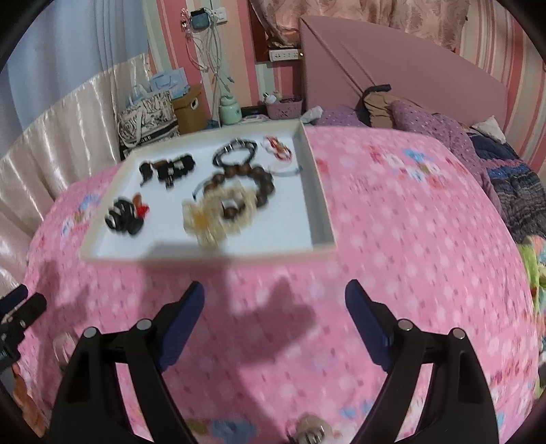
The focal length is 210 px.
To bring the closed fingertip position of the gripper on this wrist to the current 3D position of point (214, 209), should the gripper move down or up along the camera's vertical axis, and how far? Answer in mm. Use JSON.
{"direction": "up", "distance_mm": 52}

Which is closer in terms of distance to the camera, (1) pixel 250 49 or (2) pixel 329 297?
(2) pixel 329 297

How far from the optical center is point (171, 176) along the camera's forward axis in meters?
0.290

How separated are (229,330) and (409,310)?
0.580ft

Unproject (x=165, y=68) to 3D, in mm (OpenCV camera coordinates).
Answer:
(-577, -831, 780)

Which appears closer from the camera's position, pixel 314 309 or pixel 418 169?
pixel 314 309

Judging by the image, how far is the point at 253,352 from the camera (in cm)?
16.2

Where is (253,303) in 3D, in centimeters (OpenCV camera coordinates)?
(-1.9, 7.5, 19.1)

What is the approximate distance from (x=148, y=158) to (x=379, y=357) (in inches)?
17.46

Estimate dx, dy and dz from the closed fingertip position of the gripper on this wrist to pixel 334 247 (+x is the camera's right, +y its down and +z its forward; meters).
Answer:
(0.054, -0.016, 0.053)

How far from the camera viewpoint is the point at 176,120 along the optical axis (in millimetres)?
753

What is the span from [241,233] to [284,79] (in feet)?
3.481

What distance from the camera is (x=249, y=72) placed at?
2.914ft

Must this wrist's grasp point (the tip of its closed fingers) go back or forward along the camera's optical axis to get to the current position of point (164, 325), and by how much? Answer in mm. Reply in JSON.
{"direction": "back", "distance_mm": 58}

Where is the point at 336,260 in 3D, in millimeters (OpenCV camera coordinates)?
(65, 37, 208)

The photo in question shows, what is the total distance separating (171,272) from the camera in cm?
21.5

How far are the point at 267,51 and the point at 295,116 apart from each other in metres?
0.396

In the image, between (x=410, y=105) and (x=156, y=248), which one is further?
(x=410, y=105)

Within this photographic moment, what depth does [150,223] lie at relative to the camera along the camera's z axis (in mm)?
259

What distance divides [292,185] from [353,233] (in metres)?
0.103

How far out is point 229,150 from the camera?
1.061 ft

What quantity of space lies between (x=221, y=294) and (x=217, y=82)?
1110 mm

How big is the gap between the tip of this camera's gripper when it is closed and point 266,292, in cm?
7.4

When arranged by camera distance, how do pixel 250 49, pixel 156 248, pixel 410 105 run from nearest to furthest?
1. pixel 156 248
2. pixel 410 105
3. pixel 250 49

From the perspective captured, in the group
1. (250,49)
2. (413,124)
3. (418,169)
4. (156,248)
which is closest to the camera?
(156,248)

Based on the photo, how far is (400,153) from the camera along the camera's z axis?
297 millimetres

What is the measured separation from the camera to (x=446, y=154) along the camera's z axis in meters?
0.309
